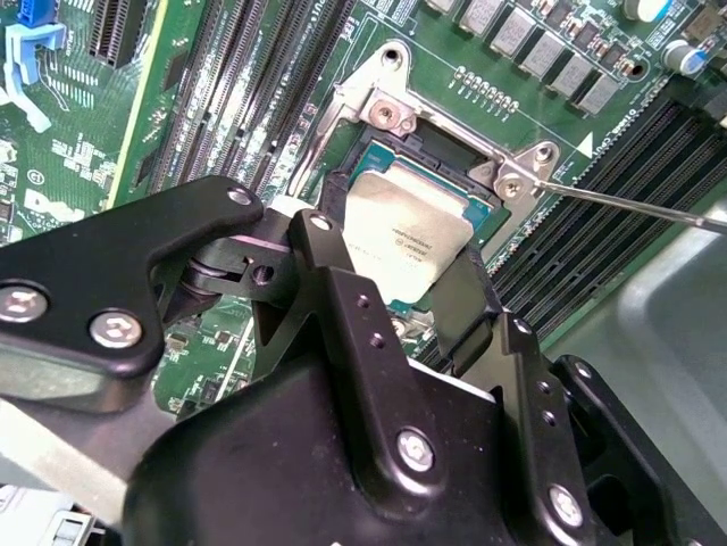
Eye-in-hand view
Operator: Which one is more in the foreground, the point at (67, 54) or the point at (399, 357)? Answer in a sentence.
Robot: I'd say the point at (399, 357).
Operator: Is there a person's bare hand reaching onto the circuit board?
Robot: No, only a black mechanical gripper.
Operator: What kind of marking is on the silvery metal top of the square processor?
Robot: It has small, dark printed lettering on its metal surface.
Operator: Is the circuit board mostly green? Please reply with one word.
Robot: Yes
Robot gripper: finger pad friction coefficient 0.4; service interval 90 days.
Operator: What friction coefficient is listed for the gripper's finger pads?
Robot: A coefficient of 0.4
